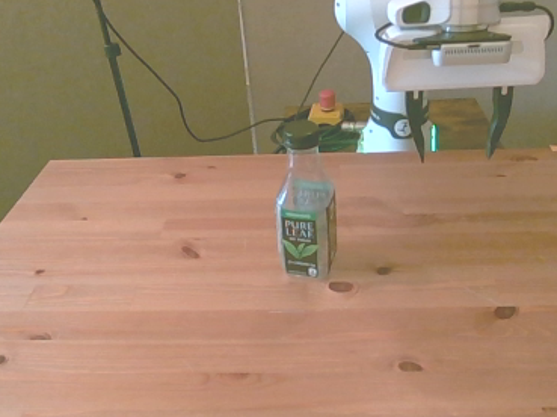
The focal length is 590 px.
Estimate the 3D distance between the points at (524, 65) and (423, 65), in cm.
11.9
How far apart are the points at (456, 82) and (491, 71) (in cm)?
4.2
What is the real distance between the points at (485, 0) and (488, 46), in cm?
6.2
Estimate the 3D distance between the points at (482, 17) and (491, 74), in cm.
7.8
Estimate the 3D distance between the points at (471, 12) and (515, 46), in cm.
7.9
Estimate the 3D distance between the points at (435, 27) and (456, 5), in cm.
3.3
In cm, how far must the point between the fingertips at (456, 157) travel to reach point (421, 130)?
6.5
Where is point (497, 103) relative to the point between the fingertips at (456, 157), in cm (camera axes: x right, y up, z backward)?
3.9, 6.4, 4.5
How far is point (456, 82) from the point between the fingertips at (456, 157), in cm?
10.7
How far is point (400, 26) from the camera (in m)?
0.674
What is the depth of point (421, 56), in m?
0.704
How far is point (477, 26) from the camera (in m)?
0.661
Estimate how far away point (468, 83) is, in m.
0.714
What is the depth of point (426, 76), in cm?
71.2
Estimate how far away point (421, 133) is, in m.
0.751
